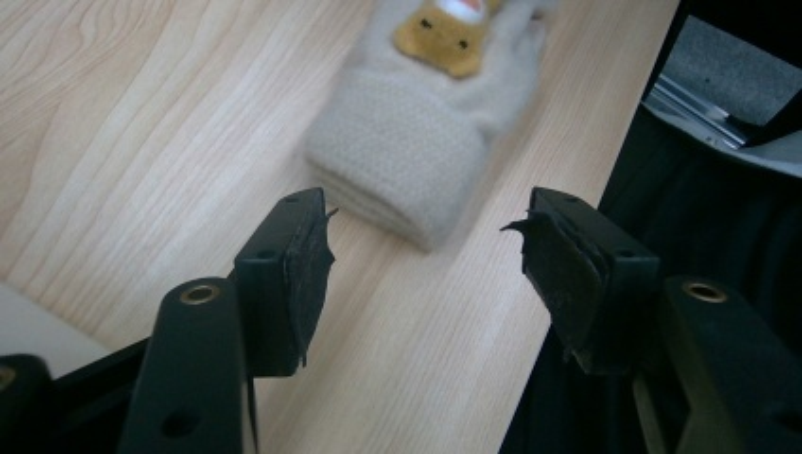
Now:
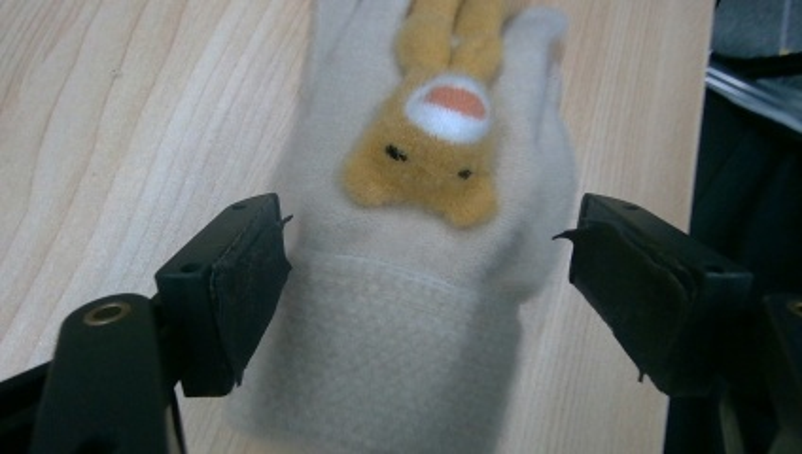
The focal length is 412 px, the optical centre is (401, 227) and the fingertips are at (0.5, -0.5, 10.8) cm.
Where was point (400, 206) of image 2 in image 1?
[423, 60]
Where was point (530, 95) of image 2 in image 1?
[514, 23]
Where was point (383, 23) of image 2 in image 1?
out of view
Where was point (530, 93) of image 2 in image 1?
[515, 22]
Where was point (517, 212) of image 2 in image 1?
[492, 77]
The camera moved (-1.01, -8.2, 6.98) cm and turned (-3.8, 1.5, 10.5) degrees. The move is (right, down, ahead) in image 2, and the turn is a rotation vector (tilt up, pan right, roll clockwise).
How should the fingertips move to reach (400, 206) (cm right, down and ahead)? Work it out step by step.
Same point in image 1: (423, 60)
Lens distortion: small
With the camera's turn undone = (423, 60) rotated by (3.8, -1.5, -10.5) degrees = (378, 27)
Shift in y = 27 − 206 = -179 px
Pixels from centre = 27 − 227 = -200 px
Depth = (focal length × move down − pixels from centre × move ahead) / shift = (412 × (-8.2) − (-200) × 6.98) / (-179) = (-3378.4 − (-1396)) / (-179) = -1982.4 / (-179) = 11.1 cm
Right of the camera = (x − centre x) × depth / focal length = (400 − 401) × 11.1 / 412 = 0.0 cm
Down from the camera = (y − centre y) × depth / focal length = (206 − 227) × 11.1 / 412 = -0.6 cm
From the fingertips = (right, down, depth) − fingertips = (0.0, -0.6, 11.1) − (0.5, -0.5, 10.8) = (-0.5, -0.1, 0.3) cm
Between the fingers? yes
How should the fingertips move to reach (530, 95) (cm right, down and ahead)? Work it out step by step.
Same point in image 1: (514, 23)
Lens distortion: small
With the camera's turn undone = (514, 23) rotated by (3.8, -1.5, -10.5) degrees = (464, -28)
Shift in y = -28 − 95 = -123 px
Pixels from centre = -28 − 227 = -255 px
Depth = (focal length × move down − pixels from centre × move ahead) / shift = (412 × (-8.2) − (-255) × 6.98) / (-123) = (-3378.4 − (-1779.9)) / (-123) = -1598.5 / (-123) = 13.0 cm
Right of the camera = (x − centre x) × depth / focal length = (530 − 401) × 13.0 / 412 = 4.1 cm
Down from the camera = (y − centre y) × depth / focal length = (95 − 227) × 13.0 / 412 = -4.2 cm
From the fingertips = (right, down, depth) − fingertips = (4.1, -4.2, 13.0) − (0.5, -0.5, 10.8) = (3.6, -3.7, 2.2) cm
Between the fingers? no
